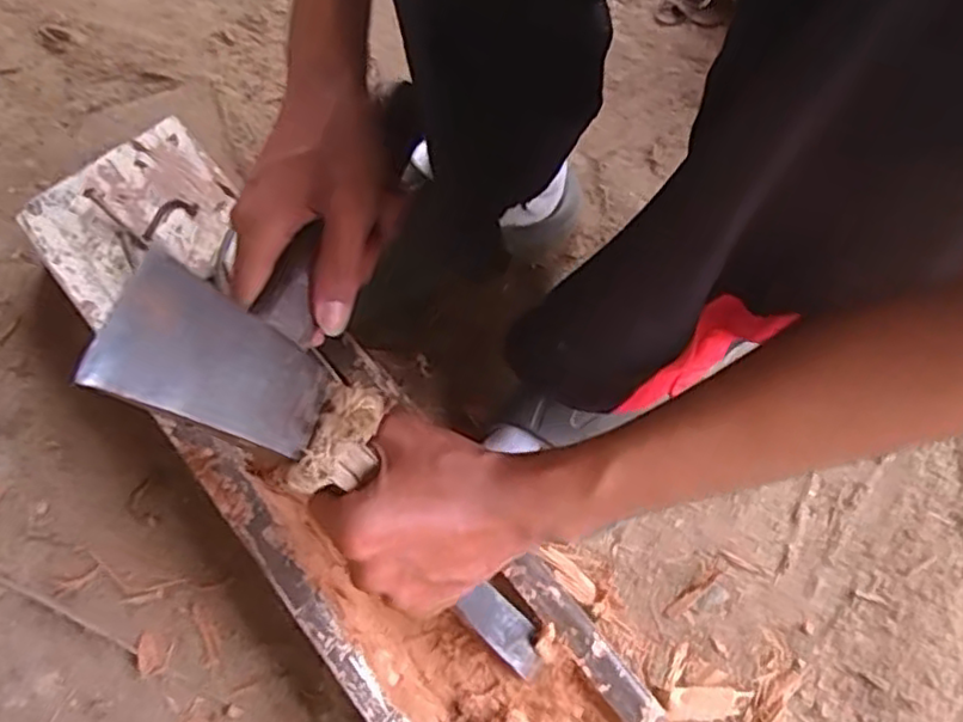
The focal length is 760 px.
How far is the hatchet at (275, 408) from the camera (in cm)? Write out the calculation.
Edge pixels: (81, 357), (538, 659)
Actual size ≈ 28.5 cm
Size in pixels = √((538 - 81)² + (659 - 357)²) = 548 px
Distance = focal length · actual size / size in pixels = 760 · 28.5 / 548 = 39.5 cm
